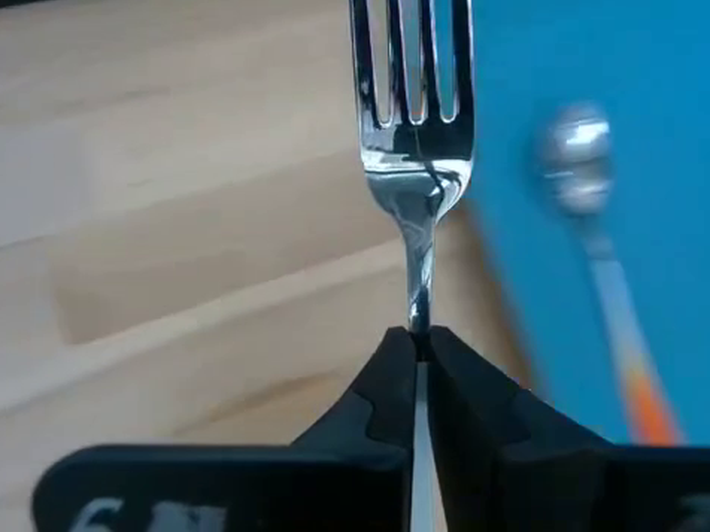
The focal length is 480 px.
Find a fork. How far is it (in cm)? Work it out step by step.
Position in the image: (418, 143)
Opposite edges: (364, 166), (472, 164)
Span in the image = √((472 - 364)² + (166 - 164)²) = 108 px
True span ≈ 2.3 cm
Depth = focal length · true span / span in the image = 480 · 2.3 / 108 = 10.2 cm
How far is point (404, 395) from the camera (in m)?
0.073
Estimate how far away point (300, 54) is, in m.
0.222
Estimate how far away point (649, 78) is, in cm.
26.3
